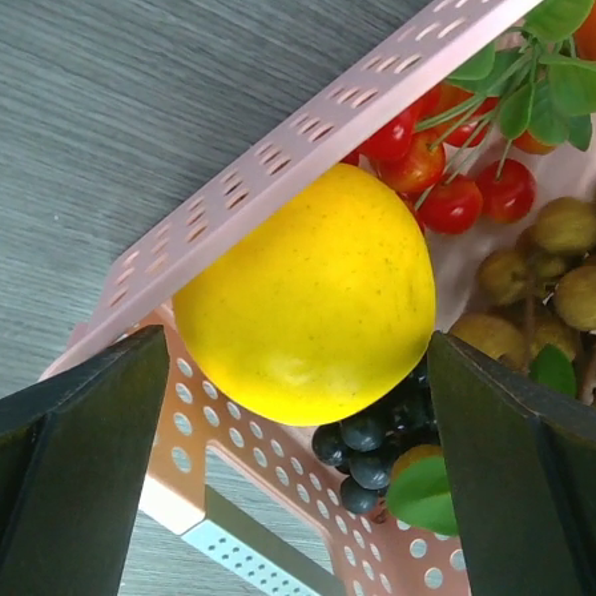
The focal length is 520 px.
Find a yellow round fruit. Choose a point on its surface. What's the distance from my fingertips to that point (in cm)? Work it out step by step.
Where the fingertips would meet: pixel (296, 338), depth ≈ 14.9 cm
Yellow round fruit: pixel (307, 322), depth ≈ 13.0 cm
Ahead = object depth − fingertip depth = 13.0 − 14.9 = -1.9 cm
Right of the fingertips ≈ 0.3 cm
Down from the fingertips ≈ -0.6 cm
Distance = √(ahead² + right² + down²) = √((-1.9)² + 0.3² + (-0.6)²) = 2.0 cm
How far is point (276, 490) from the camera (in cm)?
19.9
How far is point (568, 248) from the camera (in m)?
0.19
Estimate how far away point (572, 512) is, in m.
0.07
